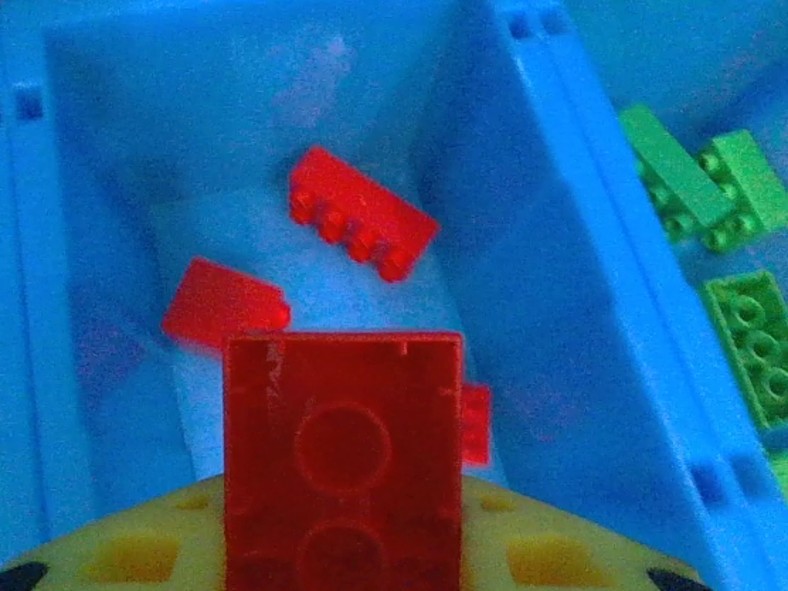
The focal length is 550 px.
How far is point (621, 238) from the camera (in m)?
0.14
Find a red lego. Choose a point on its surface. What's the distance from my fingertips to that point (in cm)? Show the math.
Where the fingertips would meet: pixel (341, 508), depth ≈ 9.3 cm
Red lego: pixel (352, 210), depth ≈ 22.7 cm
Forward = object depth - fingertip depth = 22.7 - 9.3 = 13.4 cm
Right of the fingertips ≈ 0.6 cm
Down from the fingertips ≈ -7.3 cm
Total distance = sqrt(forward^2 + right^2 + down^2) = sqrt(13.4^2 + 0.6^2 + (-7.3)^2) = 15.3 cm
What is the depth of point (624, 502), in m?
0.15
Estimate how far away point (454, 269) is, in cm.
24.0
